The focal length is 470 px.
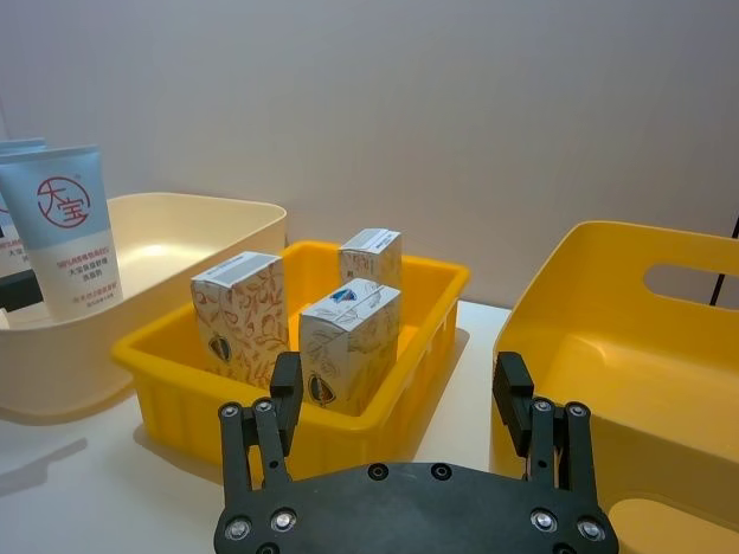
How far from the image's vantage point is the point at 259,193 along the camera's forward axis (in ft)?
1.936

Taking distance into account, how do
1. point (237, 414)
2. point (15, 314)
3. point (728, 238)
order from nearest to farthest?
point (237, 414), point (728, 238), point (15, 314)

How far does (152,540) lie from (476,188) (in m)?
0.400

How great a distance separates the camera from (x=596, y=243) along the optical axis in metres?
0.406

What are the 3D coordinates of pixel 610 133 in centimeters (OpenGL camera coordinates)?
(21.8, 13.0, -41.5)

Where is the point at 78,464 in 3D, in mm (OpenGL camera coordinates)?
(-183, -118, -292)

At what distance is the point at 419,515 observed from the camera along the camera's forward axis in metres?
0.107

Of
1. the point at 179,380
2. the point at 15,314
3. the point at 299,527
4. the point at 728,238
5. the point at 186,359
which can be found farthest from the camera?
the point at 15,314

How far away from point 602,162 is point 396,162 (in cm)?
20.3

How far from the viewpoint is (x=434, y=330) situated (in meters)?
0.319

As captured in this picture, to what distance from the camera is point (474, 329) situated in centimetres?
46.1

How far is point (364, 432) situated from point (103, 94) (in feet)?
2.081

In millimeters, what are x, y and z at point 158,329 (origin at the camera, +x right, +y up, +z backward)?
(-141, -35, -310)

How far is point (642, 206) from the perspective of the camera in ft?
1.398

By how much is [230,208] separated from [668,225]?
19.24 inches

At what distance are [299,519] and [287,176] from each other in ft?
1.634

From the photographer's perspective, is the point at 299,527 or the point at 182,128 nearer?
the point at 299,527

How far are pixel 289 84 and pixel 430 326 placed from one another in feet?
1.128

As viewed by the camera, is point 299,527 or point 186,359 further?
point 186,359

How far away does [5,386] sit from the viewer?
0.312 metres

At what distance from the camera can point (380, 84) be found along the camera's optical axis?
480 millimetres

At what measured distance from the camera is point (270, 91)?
53.1 cm
